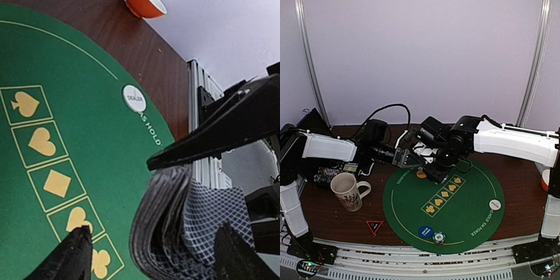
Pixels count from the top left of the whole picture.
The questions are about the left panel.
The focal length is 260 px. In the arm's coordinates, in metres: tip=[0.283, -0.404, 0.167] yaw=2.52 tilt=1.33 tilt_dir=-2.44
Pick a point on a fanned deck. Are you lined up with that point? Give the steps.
Fanned deck: pixel (186, 226)
Spot straight below the gripper: (153, 238)
Error right in the image: about 0.002 m
Error up in the image: about 0.002 m
Image right, in the arm's axes = (cos(yaw), sin(yaw)) = (cos(2.52), sin(2.52)) = (-0.813, 0.582)
Image up, in the arm's axes = (-sin(yaw), cos(yaw)) = (-0.582, -0.813)
Move = error right * image right + error up * image up = 0.002 * (-0.813, 0.582) + 0.002 * (-0.582, -0.813) = (-0.003, 0.000) m
Target = tip + move = (0.283, -0.404) + (-0.003, 0.000) = (0.280, -0.404) m
Length of the move = sqrt((-0.003)^2 + 0.000^2) = 0.003 m
Lined up (within 0.02 m)? 0.003 < 0.02, so yes
